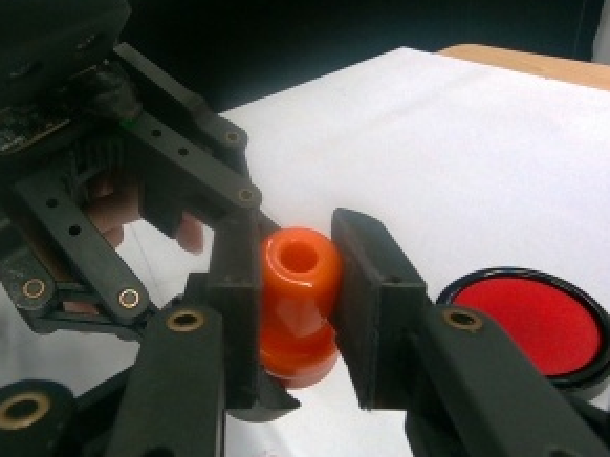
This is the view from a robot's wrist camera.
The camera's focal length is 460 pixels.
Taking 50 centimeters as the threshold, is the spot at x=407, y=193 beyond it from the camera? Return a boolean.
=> False
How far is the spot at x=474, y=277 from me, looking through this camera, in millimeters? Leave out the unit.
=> 227
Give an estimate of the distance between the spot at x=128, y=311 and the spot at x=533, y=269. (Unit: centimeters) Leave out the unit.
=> 21.3
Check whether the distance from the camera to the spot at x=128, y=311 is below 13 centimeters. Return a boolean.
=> True
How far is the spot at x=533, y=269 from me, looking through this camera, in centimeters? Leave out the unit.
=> 24.7
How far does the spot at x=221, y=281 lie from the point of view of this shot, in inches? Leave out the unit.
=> 2.8
